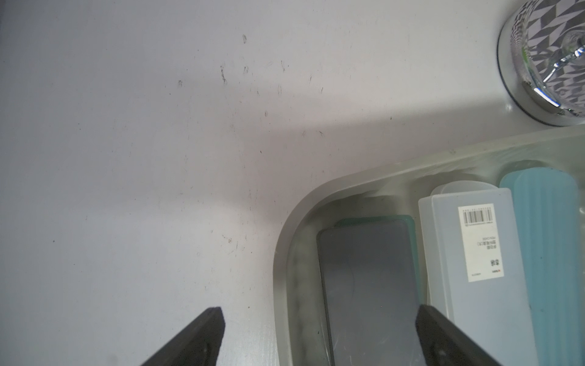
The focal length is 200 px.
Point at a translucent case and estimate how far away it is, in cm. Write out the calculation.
Position in the image: (442, 238)
Endpoints: (428, 284), (523, 269)
Size in pixels = √((523 - 428)² + (284 - 269)²) = 96 px
Real size ≈ 7.9 cm
Distance from the camera = focal length · real size / size in pixels = 200 · 7.9 / 96 = 16.5 cm
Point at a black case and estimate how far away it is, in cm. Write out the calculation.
Position in the image: (370, 285)
Endpoints: (323, 297), (419, 289)
Size in pixels = √((419 - 323)² + (297 - 289)²) = 96 px
Real size ≈ 7.3 cm
Distance from the camera = focal length · real size / size in pixels = 200 · 7.3 / 96 = 15.2 cm
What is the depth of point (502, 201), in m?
0.176
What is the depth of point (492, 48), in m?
0.251
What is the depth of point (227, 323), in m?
0.189
